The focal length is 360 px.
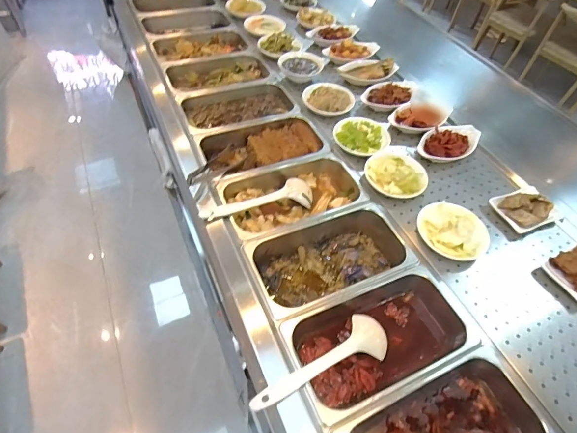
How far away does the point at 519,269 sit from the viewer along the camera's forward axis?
748 millimetres

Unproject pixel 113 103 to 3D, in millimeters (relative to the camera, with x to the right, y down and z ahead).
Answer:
(-1055, -683, 2177)

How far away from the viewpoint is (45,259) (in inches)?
66.29

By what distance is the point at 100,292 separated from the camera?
163.7 cm

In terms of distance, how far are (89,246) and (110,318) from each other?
14.77 inches

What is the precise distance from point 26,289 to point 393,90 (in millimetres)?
1709

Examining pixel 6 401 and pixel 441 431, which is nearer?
pixel 441 431

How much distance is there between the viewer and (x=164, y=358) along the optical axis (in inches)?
59.15

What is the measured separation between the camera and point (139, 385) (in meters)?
1.453

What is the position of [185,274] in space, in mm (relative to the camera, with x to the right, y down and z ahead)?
(-461, 258, 1637)

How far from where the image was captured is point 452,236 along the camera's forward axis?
73.9 centimetres

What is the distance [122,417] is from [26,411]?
35.5 centimetres

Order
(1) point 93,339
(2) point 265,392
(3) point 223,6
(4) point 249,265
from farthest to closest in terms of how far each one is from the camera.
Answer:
(1) point 93,339, (3) point 223,6, (4) point 249,265, (2) point 265,392

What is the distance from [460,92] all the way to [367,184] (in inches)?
84.41

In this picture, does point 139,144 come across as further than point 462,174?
Yes

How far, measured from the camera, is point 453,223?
75.2cm

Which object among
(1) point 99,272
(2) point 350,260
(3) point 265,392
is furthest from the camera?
(1) point 99,272

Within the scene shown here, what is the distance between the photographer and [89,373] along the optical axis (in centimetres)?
146.7

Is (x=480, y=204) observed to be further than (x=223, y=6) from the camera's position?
No

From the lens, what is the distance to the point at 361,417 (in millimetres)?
553

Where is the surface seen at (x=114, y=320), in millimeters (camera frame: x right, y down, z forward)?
(-744, 445, 1561)

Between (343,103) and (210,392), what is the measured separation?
45.45 inches

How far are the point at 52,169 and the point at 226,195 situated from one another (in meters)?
1.524
